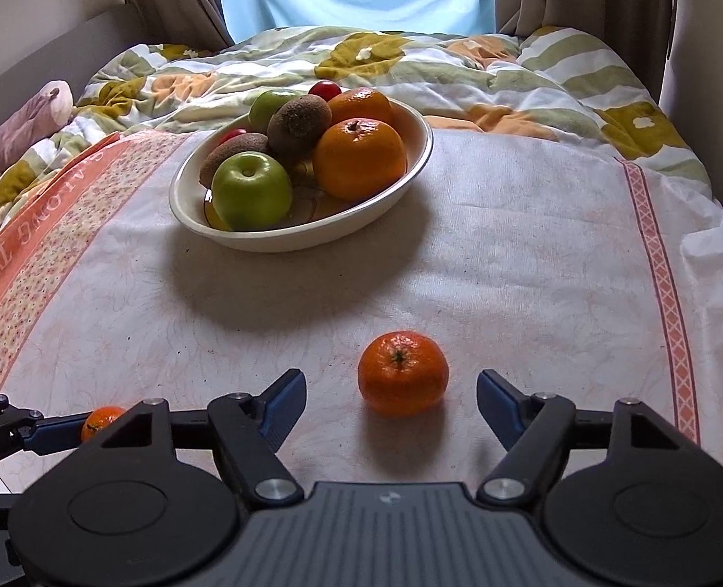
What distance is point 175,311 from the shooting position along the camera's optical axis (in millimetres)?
229

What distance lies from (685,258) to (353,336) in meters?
0.229

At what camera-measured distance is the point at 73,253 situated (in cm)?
29.4

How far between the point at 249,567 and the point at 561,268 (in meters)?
0.223

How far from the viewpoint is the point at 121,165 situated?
0.390m

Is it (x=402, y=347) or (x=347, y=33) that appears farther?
(x=347, y=33)

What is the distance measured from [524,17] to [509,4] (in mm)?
92

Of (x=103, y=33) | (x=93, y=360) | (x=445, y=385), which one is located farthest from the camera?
(x=103, y=33)

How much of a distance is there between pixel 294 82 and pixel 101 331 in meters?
0.869

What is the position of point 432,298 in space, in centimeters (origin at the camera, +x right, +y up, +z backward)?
(3.9, -0.3, -21.0)

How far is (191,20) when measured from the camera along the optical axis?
1.231 meters

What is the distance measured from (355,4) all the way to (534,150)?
1378 mm

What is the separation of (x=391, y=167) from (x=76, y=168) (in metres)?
0.444

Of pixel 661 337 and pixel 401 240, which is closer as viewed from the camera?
pixel 661 337

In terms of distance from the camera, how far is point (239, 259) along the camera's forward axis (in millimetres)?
251

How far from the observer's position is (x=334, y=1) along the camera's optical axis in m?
1.219

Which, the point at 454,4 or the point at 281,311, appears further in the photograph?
the point at 454,4

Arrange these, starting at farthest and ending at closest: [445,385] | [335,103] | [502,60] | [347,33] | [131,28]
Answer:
[131,28] → [347,33] → [502,60] → [335,103] → [445,385]

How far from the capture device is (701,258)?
0.606ft

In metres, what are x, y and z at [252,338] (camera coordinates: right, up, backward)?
(-0.061, -0.025, -0.210)

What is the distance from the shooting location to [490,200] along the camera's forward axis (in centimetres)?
25.6

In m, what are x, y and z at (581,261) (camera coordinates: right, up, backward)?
(0.135, 0.019, -0.211)

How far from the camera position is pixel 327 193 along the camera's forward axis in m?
0.270
